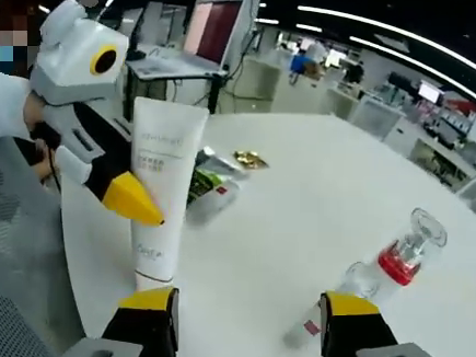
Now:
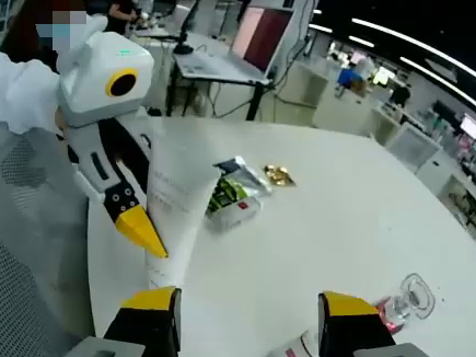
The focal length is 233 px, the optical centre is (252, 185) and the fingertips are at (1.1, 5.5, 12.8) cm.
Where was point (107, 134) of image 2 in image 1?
[86, 116]
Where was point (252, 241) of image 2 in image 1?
[236, 227]
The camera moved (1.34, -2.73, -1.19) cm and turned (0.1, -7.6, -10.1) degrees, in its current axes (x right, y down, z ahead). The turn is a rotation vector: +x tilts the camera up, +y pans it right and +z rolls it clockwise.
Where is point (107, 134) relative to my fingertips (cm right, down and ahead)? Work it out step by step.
Match in image 1: (86, 116)
Lens distortion: too large to triangulate
Depth by eye ≈ 17.1 cm
Right of the camera ≈ -12.6 cm
Down from the camera ≈ -4.5 cm
From the fingertips = (right, down, depth) − fingertips = (-12.6, -4.5, 17.1) − (1.1, 5.5, 12.8) = (-13.7, -10.0, 4.3) cm
Between the fingers? no
